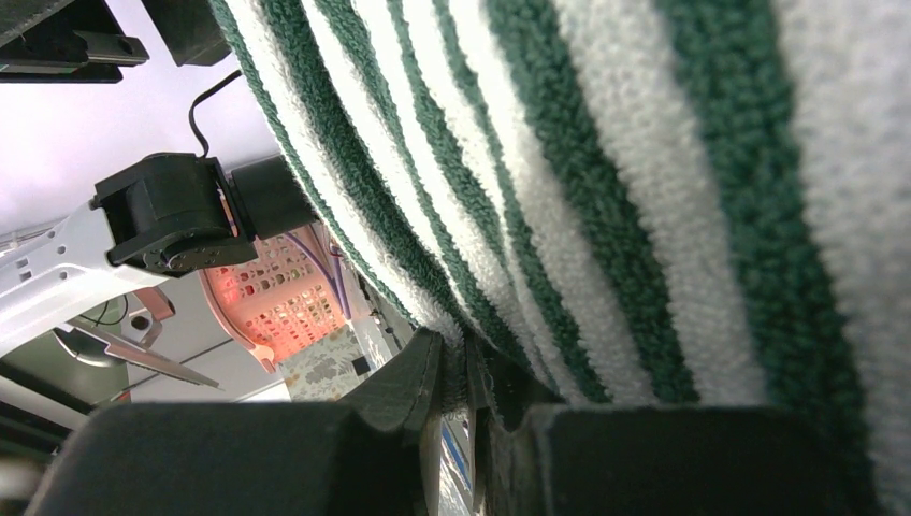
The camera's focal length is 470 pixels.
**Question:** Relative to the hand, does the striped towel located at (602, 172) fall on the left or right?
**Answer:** right

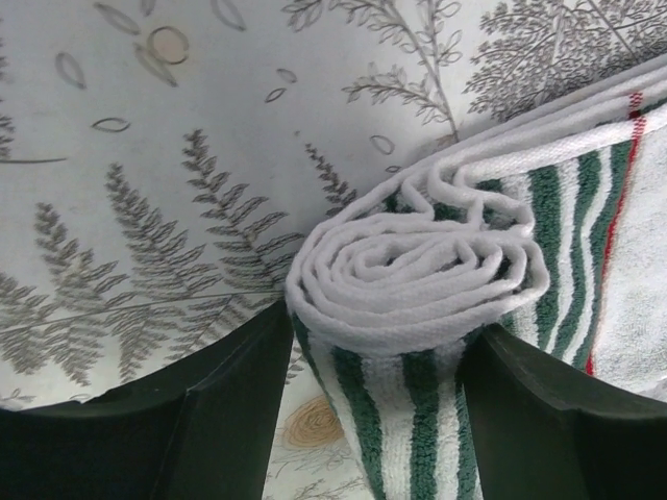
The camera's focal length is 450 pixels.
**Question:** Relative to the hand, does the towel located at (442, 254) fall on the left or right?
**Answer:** right

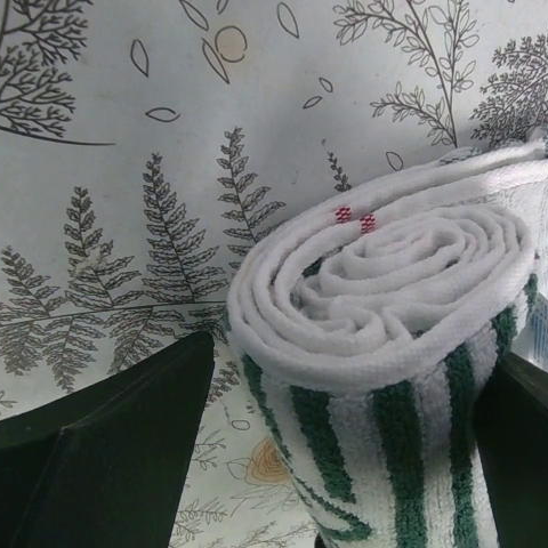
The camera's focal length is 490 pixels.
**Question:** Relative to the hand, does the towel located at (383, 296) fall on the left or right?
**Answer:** right

